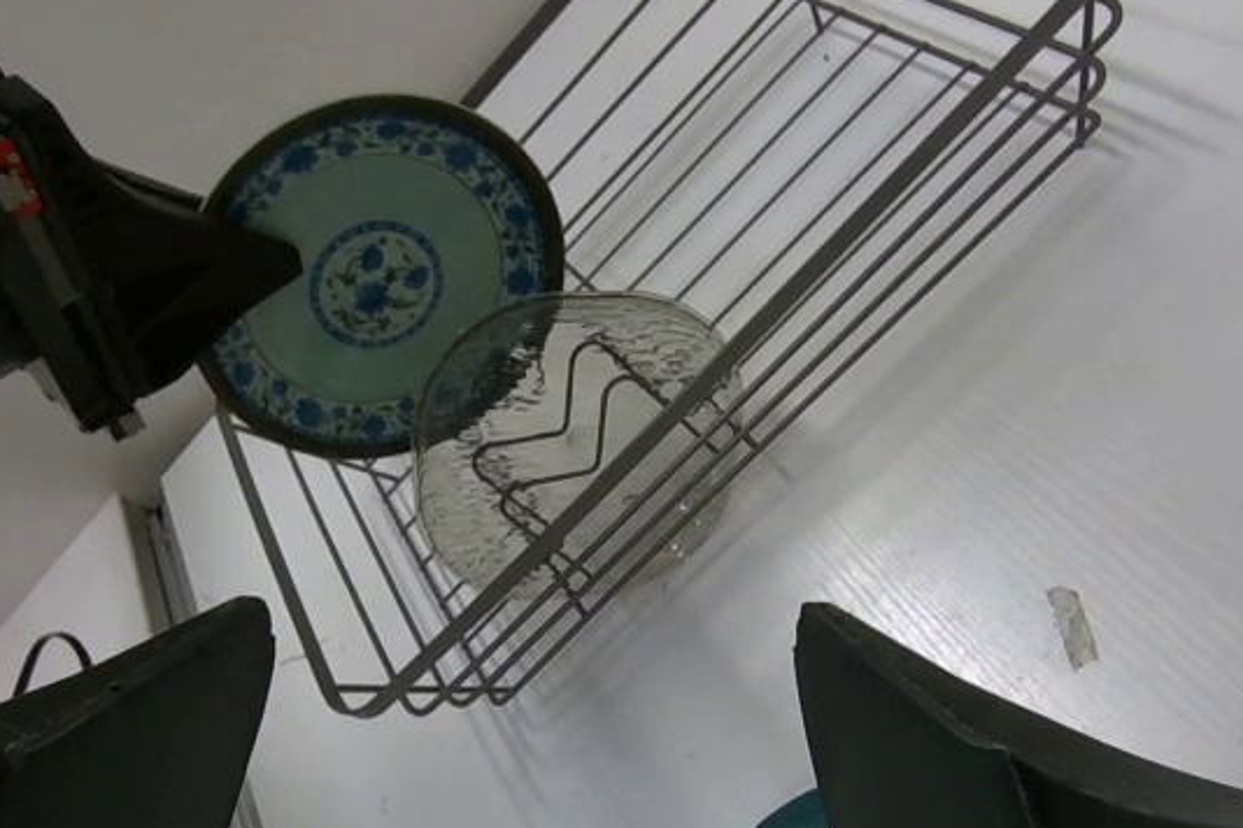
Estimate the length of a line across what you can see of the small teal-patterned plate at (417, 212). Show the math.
Physical span ≈ 14.5 cm
Edge pixels: (229, 405), (492, 126)
Span in the image = √((492 - 229)² + (405 - 126)²) = 383 px
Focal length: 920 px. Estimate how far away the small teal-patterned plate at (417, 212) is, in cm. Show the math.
Depth = focal length × physical span / span in the image = 920 × 14.5 / 383 = 34.8 cm
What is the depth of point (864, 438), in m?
0.400
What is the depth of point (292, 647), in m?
0.568
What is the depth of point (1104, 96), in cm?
39.4
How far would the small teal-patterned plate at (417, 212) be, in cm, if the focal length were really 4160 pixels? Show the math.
Depth = focal length × physical span / span in the image = 4160 × 14.5 / 383 = 157.5 cm
